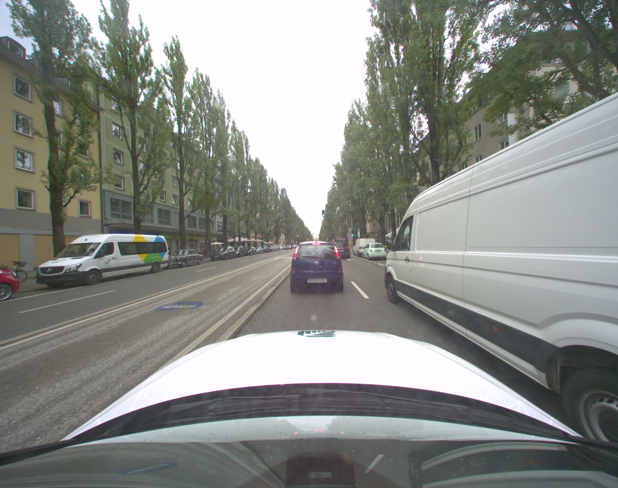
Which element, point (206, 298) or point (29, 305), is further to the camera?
point (29, 305)

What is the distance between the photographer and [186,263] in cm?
1956

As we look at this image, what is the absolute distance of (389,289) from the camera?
616cm

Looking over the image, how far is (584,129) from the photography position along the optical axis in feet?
5.52

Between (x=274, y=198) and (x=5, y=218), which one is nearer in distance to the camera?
(x=5, y=218)

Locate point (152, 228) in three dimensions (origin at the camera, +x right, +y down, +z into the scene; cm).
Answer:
(-2060, -181, 2958)

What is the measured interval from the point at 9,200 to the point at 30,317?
1942 centimetres

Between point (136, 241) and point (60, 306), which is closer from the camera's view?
point (60, 306)

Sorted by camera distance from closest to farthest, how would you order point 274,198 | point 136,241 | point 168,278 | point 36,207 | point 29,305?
point 29,305 → point 168,278 → point 136,241 → point 36,207 → point 274,198

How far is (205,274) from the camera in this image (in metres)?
13.2

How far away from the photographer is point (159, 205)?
32674 millimetres

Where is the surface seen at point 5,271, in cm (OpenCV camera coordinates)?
(-1103, 100, 828)

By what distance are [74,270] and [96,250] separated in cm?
126

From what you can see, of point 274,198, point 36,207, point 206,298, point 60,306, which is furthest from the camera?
point 274,198

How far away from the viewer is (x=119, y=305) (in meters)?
5.99

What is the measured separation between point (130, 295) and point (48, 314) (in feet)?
6.38

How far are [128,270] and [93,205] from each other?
16.0 metres

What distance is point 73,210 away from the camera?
21.3 m

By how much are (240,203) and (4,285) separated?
37.7 meters

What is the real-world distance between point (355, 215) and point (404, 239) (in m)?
47.1

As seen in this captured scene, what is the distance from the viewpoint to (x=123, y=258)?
12941 mm

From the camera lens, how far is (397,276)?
5416 mm

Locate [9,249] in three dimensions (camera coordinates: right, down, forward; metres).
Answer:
(-21.96, 0.48, 16.70)
